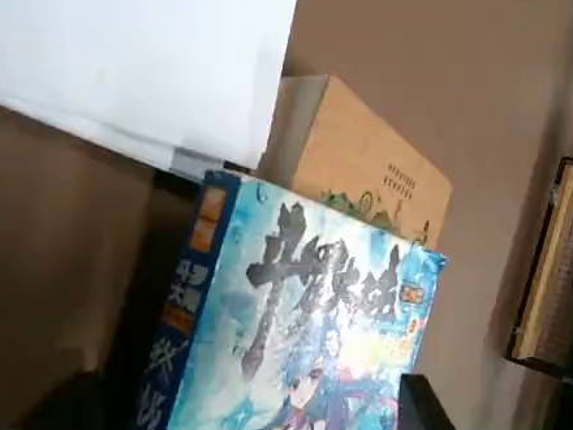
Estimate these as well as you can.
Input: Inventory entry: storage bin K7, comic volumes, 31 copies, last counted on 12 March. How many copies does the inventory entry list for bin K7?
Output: 31 copies
Input: Is the spot at pixel (452, 172) in excess of 7 in from the lens? Reply YES or NO.
Output: YES.
Input: Work out how far the spot at pixel (324, 85) is from the camera's viewpoint. (in inches) A rough figure will do. Just the number.
Output: 7
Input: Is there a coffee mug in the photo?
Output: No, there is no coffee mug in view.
Input: Identify the one closer to the camera: the paper at pixel (82, 14) or the tan book at pixel (367, 164).
Output: paper
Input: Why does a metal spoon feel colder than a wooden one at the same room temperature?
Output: Metal conducts heat away from your hand faster than wood does.
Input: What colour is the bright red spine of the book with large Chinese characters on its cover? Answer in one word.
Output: Blue
Input: Tell me if the spot at pixel (332, 412) is farther away than the spot at pixel (438, 72). Reply YES or NO.
Output: NO.
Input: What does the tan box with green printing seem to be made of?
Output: Cardboard or thick paper
